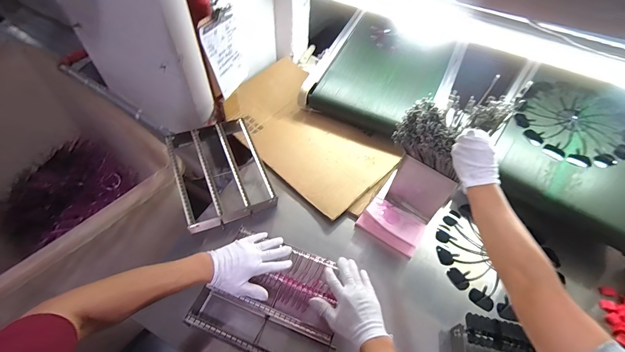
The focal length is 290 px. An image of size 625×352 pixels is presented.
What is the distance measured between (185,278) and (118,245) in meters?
0.51

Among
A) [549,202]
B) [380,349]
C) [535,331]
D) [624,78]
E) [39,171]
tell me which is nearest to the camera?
[535,331]

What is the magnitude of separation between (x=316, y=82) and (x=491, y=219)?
2.460 feet

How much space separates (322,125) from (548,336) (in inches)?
32.39

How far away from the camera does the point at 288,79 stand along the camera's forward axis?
122.5cm

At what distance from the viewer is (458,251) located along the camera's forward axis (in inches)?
31.45

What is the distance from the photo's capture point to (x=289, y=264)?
63.2 cm

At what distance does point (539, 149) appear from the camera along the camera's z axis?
33.40 inches

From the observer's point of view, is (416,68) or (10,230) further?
(10,230)

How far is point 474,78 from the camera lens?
1.04 meters

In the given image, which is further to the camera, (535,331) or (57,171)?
(57,171)

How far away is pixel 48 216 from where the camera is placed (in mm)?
1261

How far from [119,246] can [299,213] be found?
1.845ft

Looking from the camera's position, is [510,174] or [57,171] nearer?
[510,174]

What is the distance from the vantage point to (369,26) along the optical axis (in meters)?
1.20

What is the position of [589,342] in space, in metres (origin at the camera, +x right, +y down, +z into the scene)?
(0.327, 0.196, 0.339)

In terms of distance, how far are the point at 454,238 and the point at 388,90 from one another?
1.747 ft

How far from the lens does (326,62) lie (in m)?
1.10

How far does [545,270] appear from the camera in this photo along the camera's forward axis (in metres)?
0.39

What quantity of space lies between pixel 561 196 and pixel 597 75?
0.54m

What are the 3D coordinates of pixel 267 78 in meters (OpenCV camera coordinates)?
(-0.182, -0.396, 1.170)

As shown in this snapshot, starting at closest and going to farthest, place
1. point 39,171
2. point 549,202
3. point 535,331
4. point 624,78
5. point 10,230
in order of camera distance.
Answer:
1. point 535,331
2. point 549,202
3. point 624,78
4. point 10,230
5. point 39,171

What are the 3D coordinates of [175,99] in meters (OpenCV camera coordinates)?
(-0.487, -0.273, 1.021)
